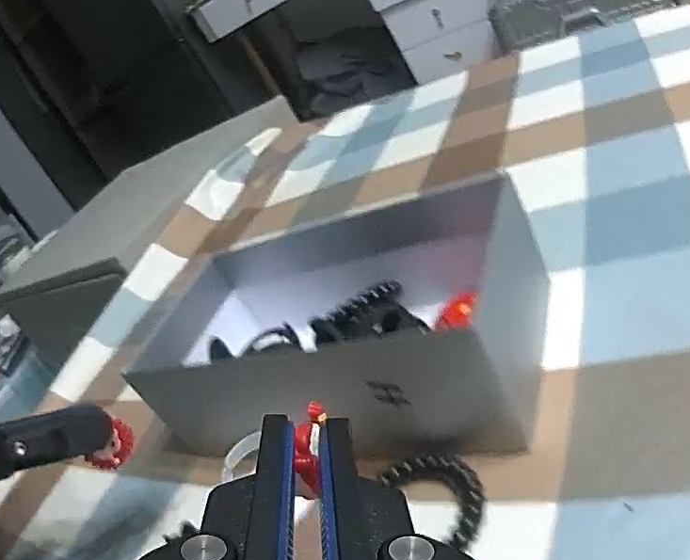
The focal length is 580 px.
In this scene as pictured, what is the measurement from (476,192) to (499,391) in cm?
9.7

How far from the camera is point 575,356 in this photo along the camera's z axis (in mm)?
224

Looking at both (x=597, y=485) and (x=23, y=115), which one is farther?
(x=23, y=115)

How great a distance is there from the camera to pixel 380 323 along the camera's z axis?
0.26 meters

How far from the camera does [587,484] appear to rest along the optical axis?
175mm

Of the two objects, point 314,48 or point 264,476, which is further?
point 314,48

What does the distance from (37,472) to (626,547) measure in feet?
1.26

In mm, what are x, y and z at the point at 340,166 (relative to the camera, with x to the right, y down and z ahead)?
(-4, -110, 554)

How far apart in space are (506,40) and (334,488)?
1.50 m

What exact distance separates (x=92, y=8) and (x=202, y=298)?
212.1 cm

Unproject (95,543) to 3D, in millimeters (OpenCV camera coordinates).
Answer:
(-134, 144, 272)

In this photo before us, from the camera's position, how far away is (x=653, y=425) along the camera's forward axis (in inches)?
7.00

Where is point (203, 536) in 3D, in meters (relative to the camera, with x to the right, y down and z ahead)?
(-0.020, 0.038, 0.078)

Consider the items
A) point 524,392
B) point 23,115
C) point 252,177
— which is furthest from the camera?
point 23,115

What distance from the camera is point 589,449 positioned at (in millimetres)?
186

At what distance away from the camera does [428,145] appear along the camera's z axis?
19.16 inches

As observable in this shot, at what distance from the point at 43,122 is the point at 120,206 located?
2.25 meters

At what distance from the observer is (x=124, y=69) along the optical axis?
2.08 m

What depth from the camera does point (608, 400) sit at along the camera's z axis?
0.20 metres

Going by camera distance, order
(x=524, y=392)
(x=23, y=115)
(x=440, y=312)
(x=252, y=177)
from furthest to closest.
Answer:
(x=23, y=115)
(x=252, y=177)
(x=440, y=312)
(x=524, y=392)

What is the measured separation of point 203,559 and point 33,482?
1.200ft

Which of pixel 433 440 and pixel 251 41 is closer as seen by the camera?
pixel 433 440

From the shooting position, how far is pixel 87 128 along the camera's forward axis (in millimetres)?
2469
